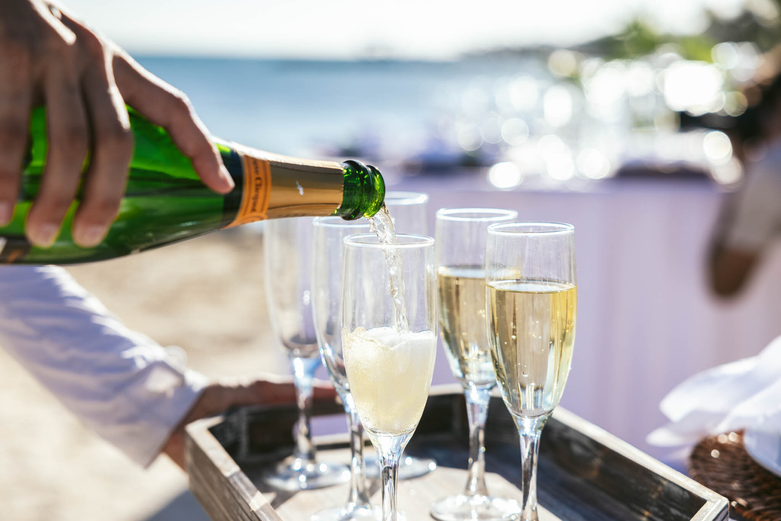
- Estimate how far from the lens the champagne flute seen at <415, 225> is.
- The champagne flute seen at <415, 225> lies at roughly 822 mm from the camera.
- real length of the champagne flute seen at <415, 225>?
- The span of the champagne flute seen at <415, 225> along its longest direction is 216 mm.
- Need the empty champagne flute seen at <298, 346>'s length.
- The true length of the empty champagne flute seen at <298, 346>, not its pixel size, is 204 mm.
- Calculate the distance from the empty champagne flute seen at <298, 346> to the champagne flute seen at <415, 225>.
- Going straight from the empty champagne flute seen at <298, 346> to the champagne flute seen at <415, 225> covers 130 mm.
